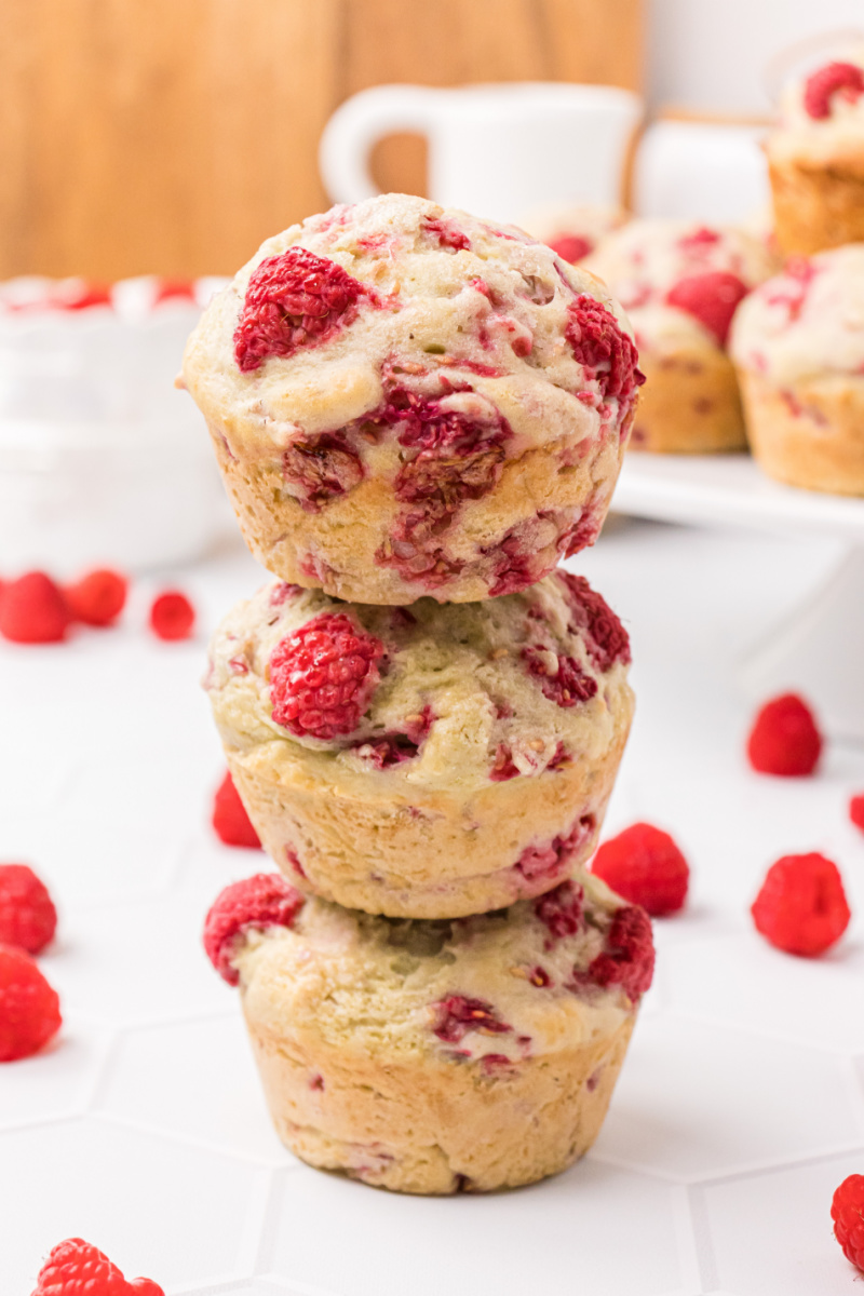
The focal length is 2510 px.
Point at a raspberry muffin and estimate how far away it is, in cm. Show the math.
Position in the image: (414, 404)
Edge pixels: (188, 358), (623, 443)
Apparent size = sqrt((623 - 188)^2 + (443 - 358)^2) = 443 px
Real size ≈ 7.1 cm
Distance from the camera = focal length * real size / apparent size = 2510 * 7.1 / 443 = 40.2 cm
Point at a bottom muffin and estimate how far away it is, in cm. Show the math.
Position in the image: (434, 1028)
Edge pixels: (244, 1012), (624, 1043)
Apparent size = sqrt((624 - 244)^2 + (1043 - 1012)^2) = 381 px
Real size ≈ 6.6 cm
Distance from the camera = focal length * real size / apparent size = 2510 * 6.6 / 381 = 43.5 cm
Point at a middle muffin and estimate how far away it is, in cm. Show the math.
Position in the image: (423, 739)
Edge pixels: (221, 734), (625, 739)
Apparent size = sqrt((625 - 221)^2 + (739 - 734)^2) = 404 px
Real size ≈ 6.7 cm
Distance from the camera = focal length * real size / apparent size = 2510 * 6.7 / 404 = 41.6 cm
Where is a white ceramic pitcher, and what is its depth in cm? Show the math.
Position in the image: (489, 144)
Edge pixels: (322, 144), (628, 144)
Apparent size = 628 - 322 = 306 px
Real size ≈ 10.0 cm
Distance from the camera = focal length * real size / apparent size = 2510 * 10.0 / 306 = 82.0 cm
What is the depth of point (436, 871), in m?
0.42
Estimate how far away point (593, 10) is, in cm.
96.1
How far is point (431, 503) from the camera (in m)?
0.40
